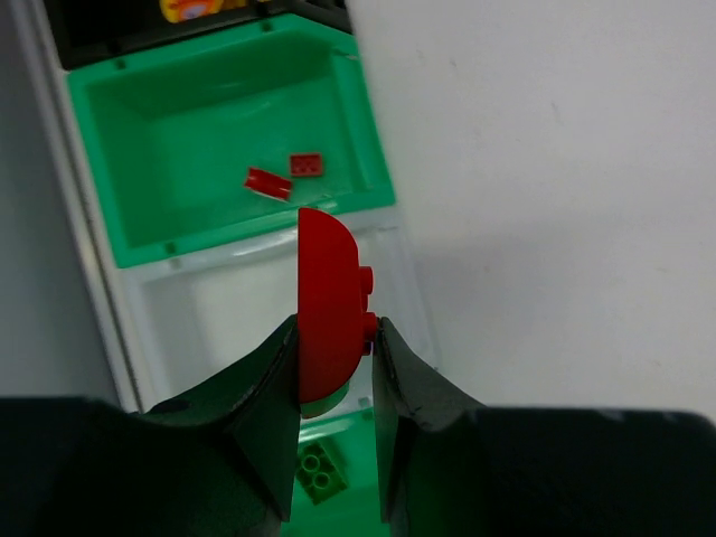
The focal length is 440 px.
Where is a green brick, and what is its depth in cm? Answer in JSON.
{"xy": [319, 470], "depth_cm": 33.1}
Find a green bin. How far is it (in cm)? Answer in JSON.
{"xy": [369, 145], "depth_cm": 29.8}
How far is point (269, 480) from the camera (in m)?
0.086
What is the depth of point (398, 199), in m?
0.341
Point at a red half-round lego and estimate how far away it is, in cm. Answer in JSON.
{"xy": [330, 293], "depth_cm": 13.4}
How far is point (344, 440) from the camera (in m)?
0.345
